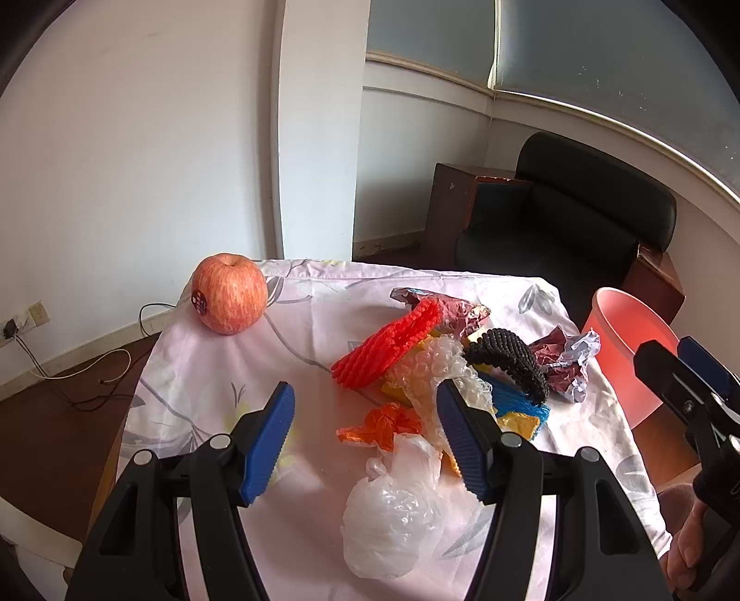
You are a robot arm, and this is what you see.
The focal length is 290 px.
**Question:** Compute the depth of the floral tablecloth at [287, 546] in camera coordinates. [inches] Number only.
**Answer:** 5.2

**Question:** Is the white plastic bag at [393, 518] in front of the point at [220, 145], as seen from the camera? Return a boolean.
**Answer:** true

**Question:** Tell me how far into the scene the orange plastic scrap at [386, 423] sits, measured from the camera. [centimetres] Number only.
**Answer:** 17.1

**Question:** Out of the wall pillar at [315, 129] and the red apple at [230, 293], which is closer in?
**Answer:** red apple

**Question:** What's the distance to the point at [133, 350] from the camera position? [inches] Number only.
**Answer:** 32.0

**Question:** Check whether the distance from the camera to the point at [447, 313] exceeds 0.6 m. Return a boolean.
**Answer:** false

